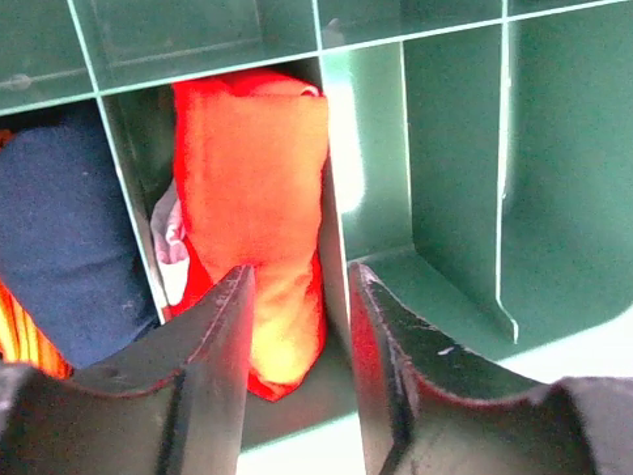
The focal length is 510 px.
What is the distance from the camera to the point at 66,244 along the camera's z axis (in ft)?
0.46

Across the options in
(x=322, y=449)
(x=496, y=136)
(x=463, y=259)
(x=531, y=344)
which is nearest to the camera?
(x=496, y=136)

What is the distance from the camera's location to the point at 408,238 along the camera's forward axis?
0.826 feet

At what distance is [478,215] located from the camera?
0.632 ft

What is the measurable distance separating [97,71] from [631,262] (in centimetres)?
20.0

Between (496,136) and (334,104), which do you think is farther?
(334,104)

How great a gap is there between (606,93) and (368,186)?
10.0 centimetres

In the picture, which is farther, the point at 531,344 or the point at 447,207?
the point at 447,207

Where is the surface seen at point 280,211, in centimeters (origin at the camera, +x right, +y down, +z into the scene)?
(-1.1, -0.8, 14.8)

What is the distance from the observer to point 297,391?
0.18m

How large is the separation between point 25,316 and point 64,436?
14.5 cm

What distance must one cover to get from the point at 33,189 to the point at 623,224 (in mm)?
206

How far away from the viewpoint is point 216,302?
0.362 feet

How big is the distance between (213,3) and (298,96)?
7.5cm

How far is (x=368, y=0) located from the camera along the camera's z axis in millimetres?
200

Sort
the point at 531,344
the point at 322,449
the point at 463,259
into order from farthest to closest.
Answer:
the point at 322,449, the point at 463,259, the point at 531,344

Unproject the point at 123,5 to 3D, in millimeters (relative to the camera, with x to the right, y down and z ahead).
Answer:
(-68, -82, 174)

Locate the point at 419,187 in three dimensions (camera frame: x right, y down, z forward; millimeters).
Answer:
(46, -23, 232)

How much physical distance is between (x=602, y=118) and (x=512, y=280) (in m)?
0.07

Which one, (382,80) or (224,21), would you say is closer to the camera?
(224,21)

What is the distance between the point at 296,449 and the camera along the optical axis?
0.945ft

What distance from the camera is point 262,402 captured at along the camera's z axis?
17.9 centimetres

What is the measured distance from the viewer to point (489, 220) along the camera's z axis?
186mm
